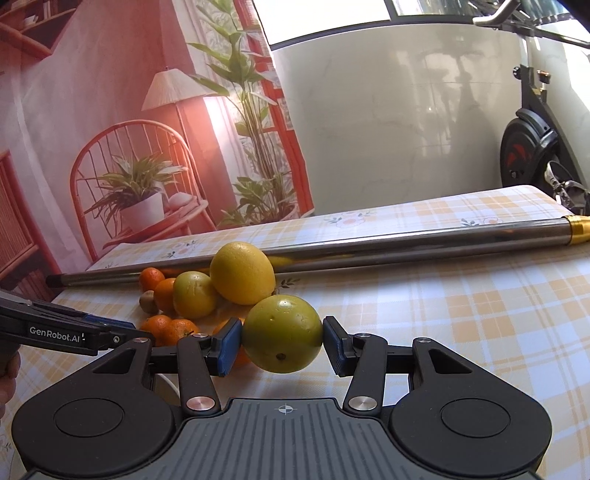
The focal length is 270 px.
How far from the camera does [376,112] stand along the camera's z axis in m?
1.06

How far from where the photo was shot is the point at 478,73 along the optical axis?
79.9 centimetres

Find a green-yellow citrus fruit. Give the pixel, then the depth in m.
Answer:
[282, 334], 0.123 m

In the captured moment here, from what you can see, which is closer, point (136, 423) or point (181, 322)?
point (136, 423)

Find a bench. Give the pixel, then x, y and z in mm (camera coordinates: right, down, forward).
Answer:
[443, 314], at (117, 40, 173)

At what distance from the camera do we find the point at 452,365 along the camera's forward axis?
2.75 inches

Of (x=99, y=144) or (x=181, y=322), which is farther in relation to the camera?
(x=99, y=144)

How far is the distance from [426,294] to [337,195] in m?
1.16

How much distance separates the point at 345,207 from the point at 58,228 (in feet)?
3.94

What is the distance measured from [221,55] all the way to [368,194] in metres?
0.90

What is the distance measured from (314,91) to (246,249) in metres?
1.14

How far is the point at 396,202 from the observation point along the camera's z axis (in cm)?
124.5

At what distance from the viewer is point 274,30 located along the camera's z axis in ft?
3.44

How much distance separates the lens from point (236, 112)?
879 mm

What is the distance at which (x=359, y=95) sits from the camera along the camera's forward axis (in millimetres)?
1042

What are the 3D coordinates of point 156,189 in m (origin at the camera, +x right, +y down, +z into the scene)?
(-0.375, -0.209, 0.754)

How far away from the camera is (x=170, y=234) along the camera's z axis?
810mm

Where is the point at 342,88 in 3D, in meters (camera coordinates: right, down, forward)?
(0.274, -0.759, 1.045)

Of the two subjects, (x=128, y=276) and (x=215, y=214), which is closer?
(x=128, y=276)
